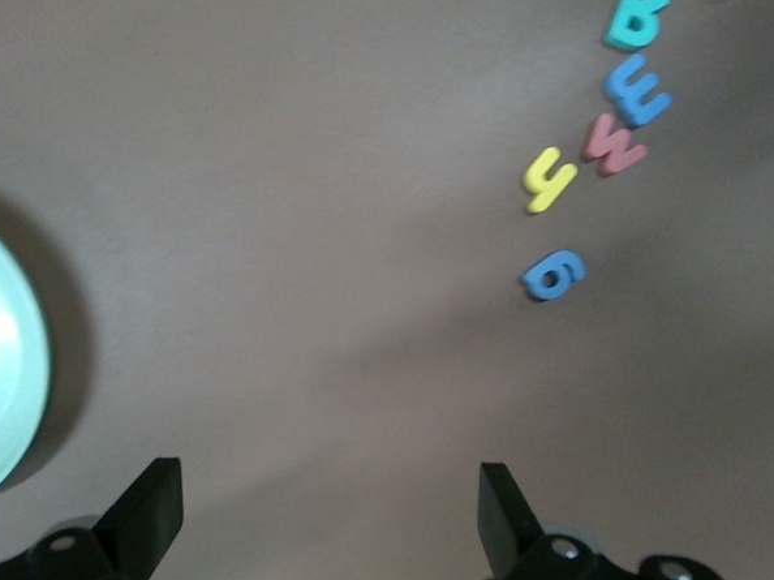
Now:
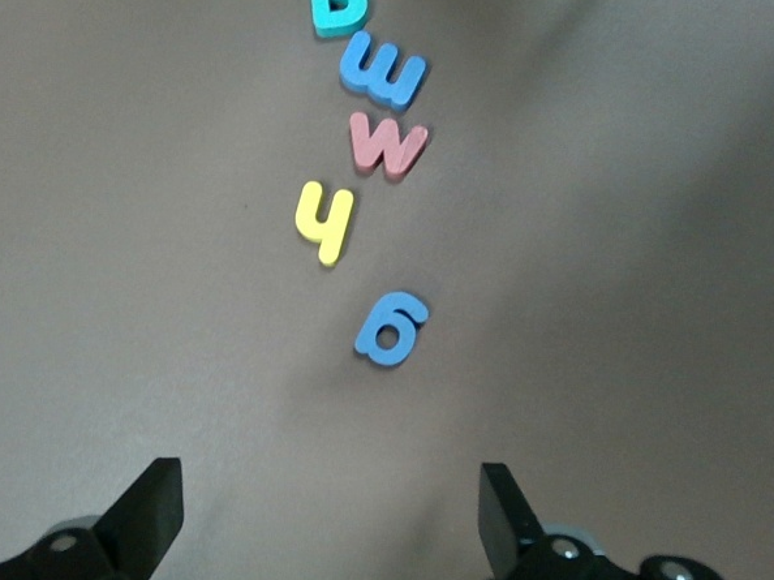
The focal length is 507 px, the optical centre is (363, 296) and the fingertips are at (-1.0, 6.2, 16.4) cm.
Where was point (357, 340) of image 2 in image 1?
[526, 274]
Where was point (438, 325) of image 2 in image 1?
[589, 285]
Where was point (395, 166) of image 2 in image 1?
[613, 165]
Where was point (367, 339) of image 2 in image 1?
[534, 275]
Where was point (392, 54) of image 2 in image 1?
[652, 83]
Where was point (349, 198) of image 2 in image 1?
[574, 172]
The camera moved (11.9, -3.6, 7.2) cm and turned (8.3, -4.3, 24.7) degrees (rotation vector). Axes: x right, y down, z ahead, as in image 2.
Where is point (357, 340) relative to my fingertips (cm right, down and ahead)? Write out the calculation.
In image 1: (526, 274)
Lens distortion: small
Corrected for the turn = (526, 274) rotated by (-8.3, 4.3, -24.7) degrees = (558, 270)
Disparity in x = 558 - 357 = 201 px
Pixels from centre = 558 - 363 = 195 px
Depth = (focal length × move right - pixels from centre × move ahead) / disparity = (507 × 11.9 - 195 × 7.2) / 201 = (6033.3 - 1404) / 201 = 4629.3 / 201 = 23.0 cm
Right of the camera = (x - centre x) × depth / focal length = (357 - 363) × 23.0 / 507 = -0.3 cm
Down from the camera = (y - centre y) × depth / focal length = (340 - 296) × 23.0 / 507 = 2.0 cm
From the fingertips = (right, down, depth) - fingertips = (-0.3, 2.0, 23.0) - (-1.0, 6.2, 16.4) = (0.7, -4.2, 6.6) cm
Between the fingers? no
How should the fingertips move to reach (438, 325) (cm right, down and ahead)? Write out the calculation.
In image 1: (589, 285)
Lens distortion: small
Corrected for the turn = (589, 285) rotated by (-8.3, 4.3, -24.7) degrees = (623, 252)
Disparity in x = 623 - 438 = 185 px
Pixels from centre = 623 - 363 = 260 px
Depth = (focal length × move right - pixels from centre × move ahead) / disparity = (507 × 11.9 - 260 × 7.2) / 185 = (6033.3 - 1872) / 185 = 4161.3 / 185 = 22.5 cm
Right of the camera = (x - centre x) × depth / focal length = (438 - 363) × 22.5 / 507 = 3.3 cm
Down from the camera = (y - centre y) × depth / focal length = (325 - 296) × 22.5 / 507 = 1.3 cm
From the fingertips = (right, down, depth) - fingertips = (3.3, 1.3, 22.5) - (-1.0, 6.2, 16.4) = (4.3, -4.9, 6.1) cm
Between the fingers? no
